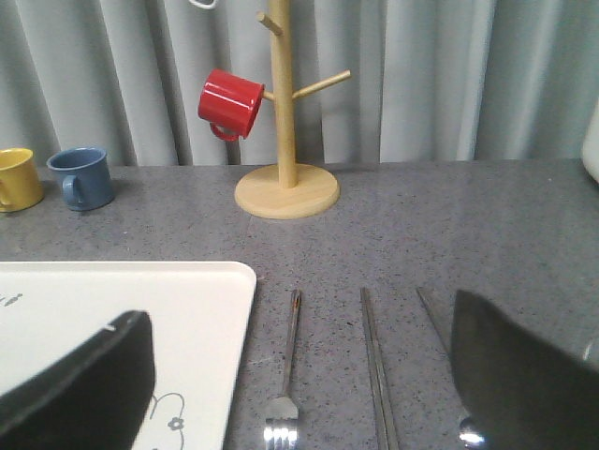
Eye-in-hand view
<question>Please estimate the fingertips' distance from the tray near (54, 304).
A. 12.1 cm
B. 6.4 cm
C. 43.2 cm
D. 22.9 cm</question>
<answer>C. 43.2 cm</answer>
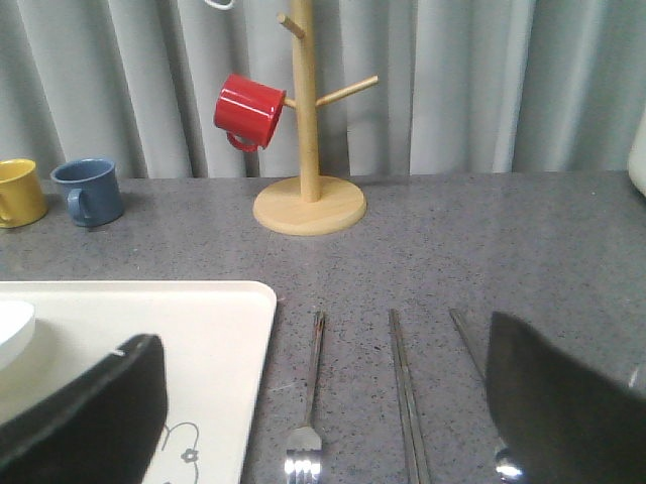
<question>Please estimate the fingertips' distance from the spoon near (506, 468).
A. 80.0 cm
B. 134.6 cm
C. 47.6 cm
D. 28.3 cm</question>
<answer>D. 28.3 cm</answer>
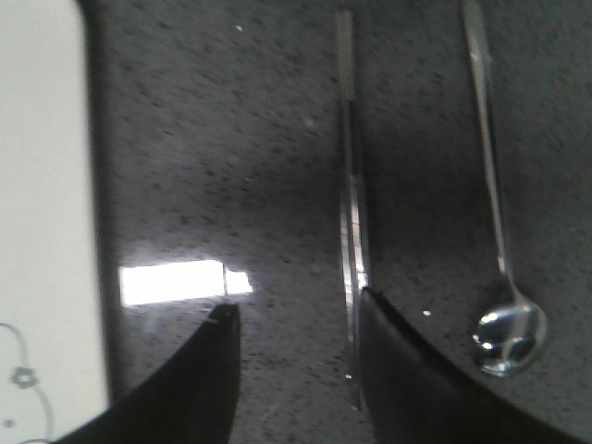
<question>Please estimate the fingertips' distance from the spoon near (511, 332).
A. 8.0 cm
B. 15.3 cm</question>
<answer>B. 15.3 cm</answer>
